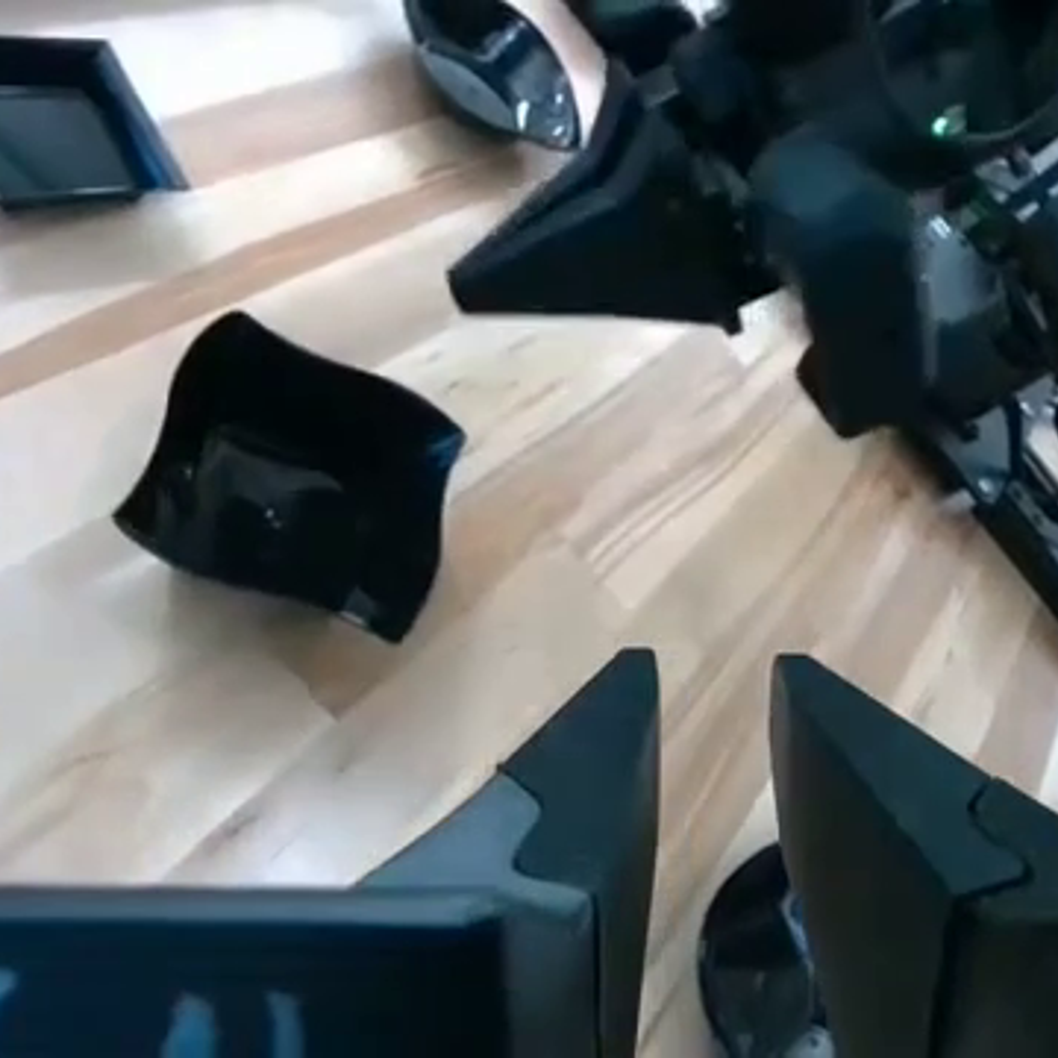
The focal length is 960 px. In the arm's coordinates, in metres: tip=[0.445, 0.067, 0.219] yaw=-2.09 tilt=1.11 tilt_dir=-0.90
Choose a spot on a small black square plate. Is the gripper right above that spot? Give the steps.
Small black square plate: at (33, 92)
Spot straight below the gripper: (200, 992)
Gap right in the picture ≈ -0.133 m
Gap up in the picture ≈ 0.255 m
Picture right, in the arm's axes = (cos(yaw), sin(yaw)) = (cos(-2.09), sin(-2.09)) = (-0.496, -0.868)
Picture up, in the arm's axes = (-sin(yaw), cos(yaw)) = (0.868, -0.496)
Move = gap right × picture right + gap up × picture up = -0.133 × (-0.496, -0.868) + 0.255 × (0.868, -0.496) = (0.287, -0.011) m
Target = tip + move = (0.445, 0.067) + (0.287, -0.011) = (0.732, 0.056) m
Length of the move = √(0.287² + (-0.011)²) = 0.287 m
Lined up (within 0.02 m)? 0.287 ≥ 0.02, so no
